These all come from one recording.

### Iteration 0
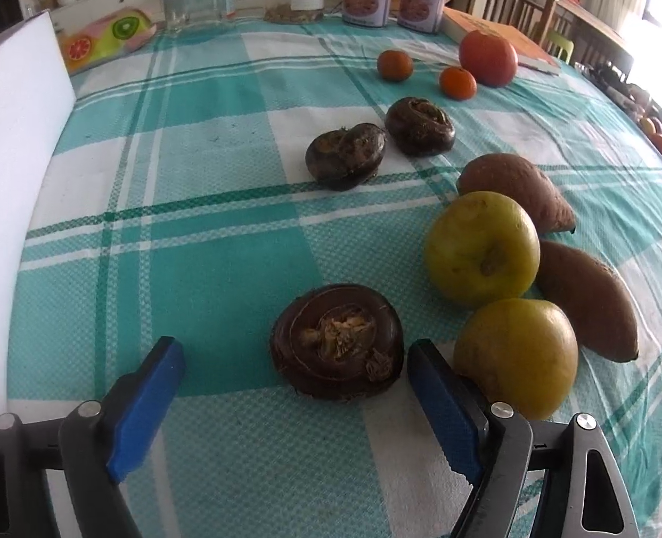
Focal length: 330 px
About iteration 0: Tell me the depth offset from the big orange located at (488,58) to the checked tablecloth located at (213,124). -6.7 centimetres.

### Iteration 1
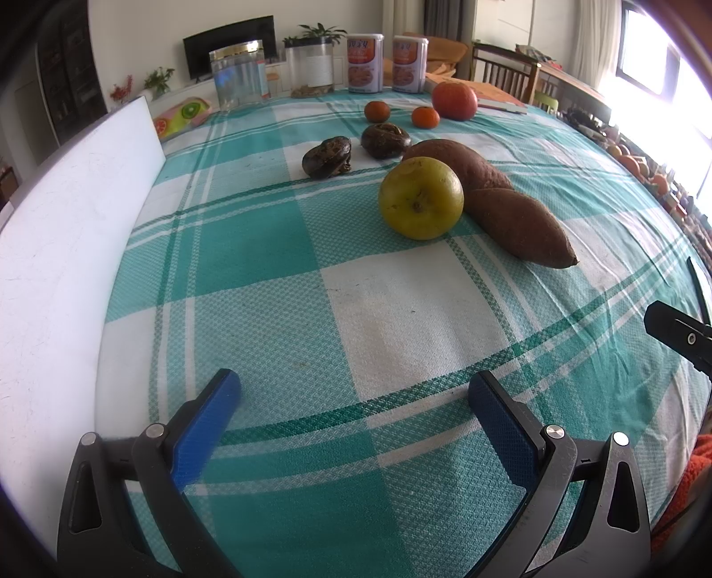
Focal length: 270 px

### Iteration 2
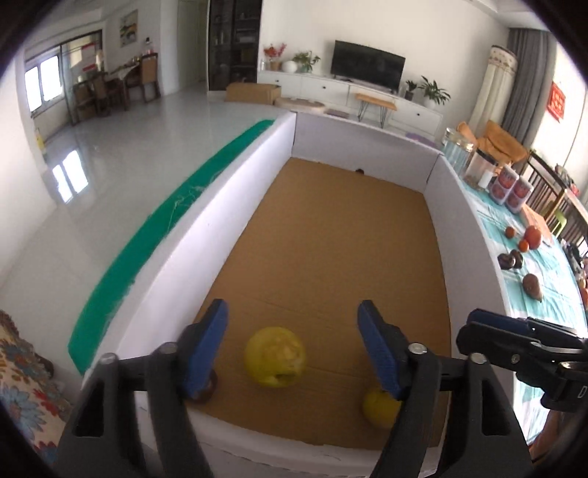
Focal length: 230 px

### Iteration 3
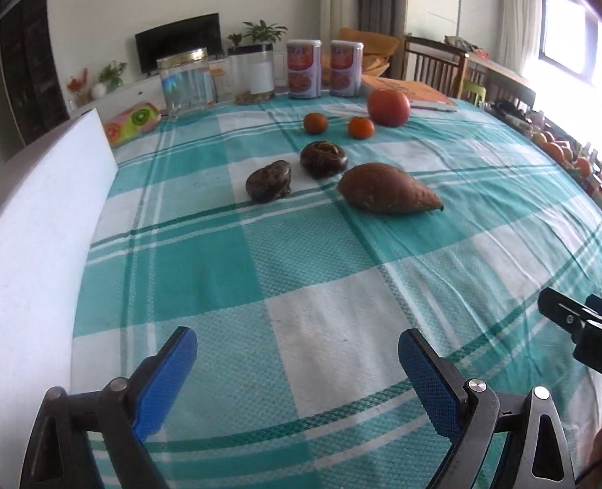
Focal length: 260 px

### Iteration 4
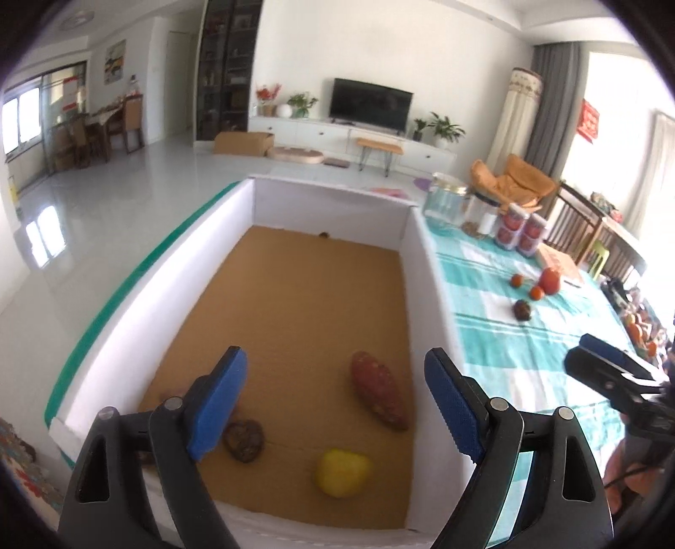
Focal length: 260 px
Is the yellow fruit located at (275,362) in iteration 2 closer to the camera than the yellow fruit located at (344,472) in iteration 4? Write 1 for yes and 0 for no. 1
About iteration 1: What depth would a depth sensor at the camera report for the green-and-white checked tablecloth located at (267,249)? 15.9 centimetres.
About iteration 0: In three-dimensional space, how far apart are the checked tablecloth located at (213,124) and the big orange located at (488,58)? 28.0 centimetres.
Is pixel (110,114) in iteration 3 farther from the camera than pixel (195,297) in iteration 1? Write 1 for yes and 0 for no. 1
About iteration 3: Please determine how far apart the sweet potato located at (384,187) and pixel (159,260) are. 18.0 centimetres.
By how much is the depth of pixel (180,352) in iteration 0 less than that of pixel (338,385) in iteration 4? 15.8 centimetres.
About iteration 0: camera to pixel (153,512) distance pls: 8.0 centimetres.
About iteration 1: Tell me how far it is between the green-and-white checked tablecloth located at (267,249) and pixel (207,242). 4.7 centimetres.
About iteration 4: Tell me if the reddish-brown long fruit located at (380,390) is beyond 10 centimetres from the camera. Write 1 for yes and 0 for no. 1
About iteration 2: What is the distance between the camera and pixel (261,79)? 234.8 centimetres.
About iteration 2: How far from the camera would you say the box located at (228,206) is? 22.5 centimetres.
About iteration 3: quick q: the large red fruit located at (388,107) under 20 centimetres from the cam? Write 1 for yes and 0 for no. 0
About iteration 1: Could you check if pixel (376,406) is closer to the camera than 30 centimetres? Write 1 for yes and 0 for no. 1
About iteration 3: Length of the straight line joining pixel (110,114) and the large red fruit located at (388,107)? 285.2 centimetres.
